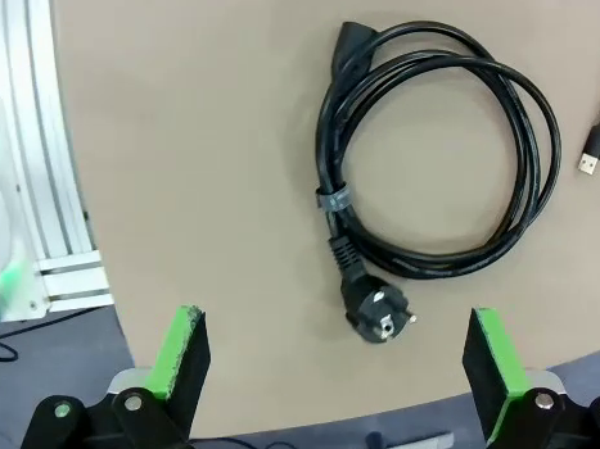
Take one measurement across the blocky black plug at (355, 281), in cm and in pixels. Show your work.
Real size ≈ 6.2 cm
Opposite edges: (333, 253), (396, 334)
Size in the image = √((396 − 333)² + (334 − 253)²) = 103 px
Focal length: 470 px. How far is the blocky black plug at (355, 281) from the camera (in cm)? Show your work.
Distance = focal length × real size / size in the image = 470 × 6.2 / 103 = 28.3 cm
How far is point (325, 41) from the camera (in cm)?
26.7
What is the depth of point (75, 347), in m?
1.335
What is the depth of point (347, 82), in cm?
25.8
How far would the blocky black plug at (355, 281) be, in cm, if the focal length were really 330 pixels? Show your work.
Distance = focal length × real size / size in the image = 330 × 6.2 / 103 = 19.9 cm
